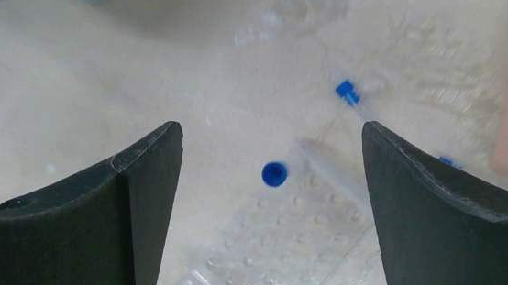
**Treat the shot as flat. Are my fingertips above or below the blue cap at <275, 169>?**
above

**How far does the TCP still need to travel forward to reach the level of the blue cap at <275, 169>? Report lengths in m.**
0.019 m

